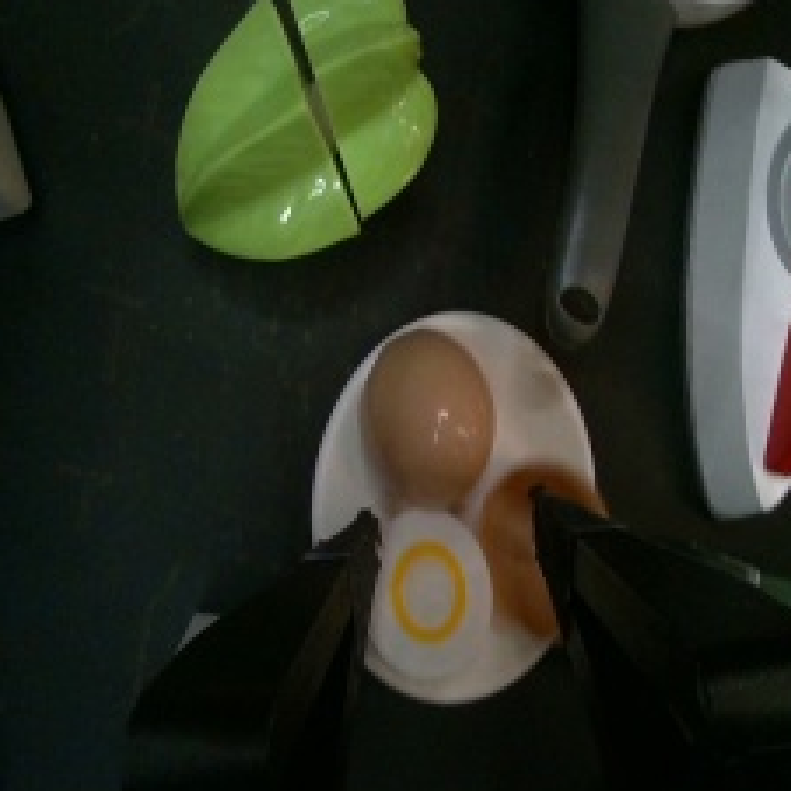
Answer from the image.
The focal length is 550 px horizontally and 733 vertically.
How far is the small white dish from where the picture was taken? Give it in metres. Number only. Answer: 0.181
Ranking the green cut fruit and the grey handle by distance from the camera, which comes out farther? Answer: grey handle
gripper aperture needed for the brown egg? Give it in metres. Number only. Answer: 0.040
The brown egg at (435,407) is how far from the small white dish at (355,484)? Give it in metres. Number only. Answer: 0.039
